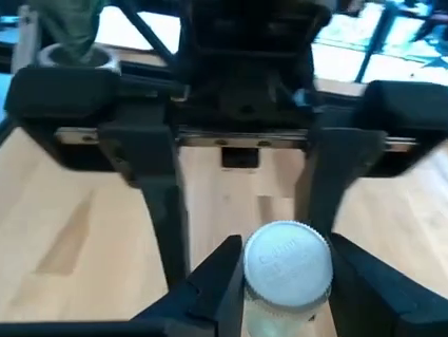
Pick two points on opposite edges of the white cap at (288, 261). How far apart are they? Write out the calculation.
True size ≈ 2.4 cm
Endpoints: (288, 221), (288, 306)
Size in the image = 306 − 221 = 85 px
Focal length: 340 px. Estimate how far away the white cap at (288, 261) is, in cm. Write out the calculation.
Depth = focal length × true size / size in the image = 340 × 2.4 / 85 = 9.6 cm
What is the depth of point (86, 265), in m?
0.311
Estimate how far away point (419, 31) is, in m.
3.248
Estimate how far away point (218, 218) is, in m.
0.387
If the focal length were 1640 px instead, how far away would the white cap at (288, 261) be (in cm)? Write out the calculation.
Depth = focal length × true size / size in the image = 1640 × 2.4 / 85 = 46.3 cm
